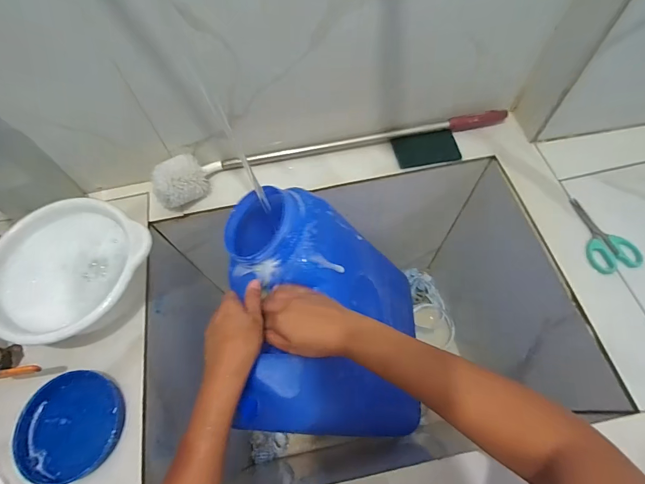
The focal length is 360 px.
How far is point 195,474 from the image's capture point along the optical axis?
0.998 ft

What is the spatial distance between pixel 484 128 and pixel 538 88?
0.092 metres

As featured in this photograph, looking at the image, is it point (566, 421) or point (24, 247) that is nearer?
point (566, 421)

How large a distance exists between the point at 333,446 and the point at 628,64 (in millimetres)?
821

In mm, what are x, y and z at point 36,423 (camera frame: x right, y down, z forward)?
(-360, 228, 432)

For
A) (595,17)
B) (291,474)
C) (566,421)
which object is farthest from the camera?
(291,474)

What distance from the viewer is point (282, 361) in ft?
1.338

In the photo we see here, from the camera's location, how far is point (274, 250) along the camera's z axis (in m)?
0.478

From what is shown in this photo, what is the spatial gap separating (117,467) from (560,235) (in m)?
0.667

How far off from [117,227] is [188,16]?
28.6 cm

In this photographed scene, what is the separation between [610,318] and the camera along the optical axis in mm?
476

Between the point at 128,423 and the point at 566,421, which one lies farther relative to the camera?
the point at 128,423

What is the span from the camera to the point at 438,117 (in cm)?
61.9

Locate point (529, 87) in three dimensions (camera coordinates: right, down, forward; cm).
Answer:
(33.3, -24.9, 59.7)

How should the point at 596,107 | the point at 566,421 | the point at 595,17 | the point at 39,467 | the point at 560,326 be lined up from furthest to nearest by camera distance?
the point at 596,107
the point at 560,326
the point at 595,17
the point at 39,467
the point at 566,421

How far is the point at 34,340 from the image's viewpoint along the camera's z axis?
404 mm

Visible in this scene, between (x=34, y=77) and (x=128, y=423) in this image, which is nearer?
(x=128, y=423)

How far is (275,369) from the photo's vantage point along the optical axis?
1.321ft

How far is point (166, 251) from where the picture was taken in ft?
1.987

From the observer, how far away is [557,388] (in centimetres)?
56.1

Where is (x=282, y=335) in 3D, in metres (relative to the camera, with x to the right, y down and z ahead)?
(-0.046, 0.107, 0.402)

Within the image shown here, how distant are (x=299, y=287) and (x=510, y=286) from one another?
417 millimetres

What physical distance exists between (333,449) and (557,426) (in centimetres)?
53.1
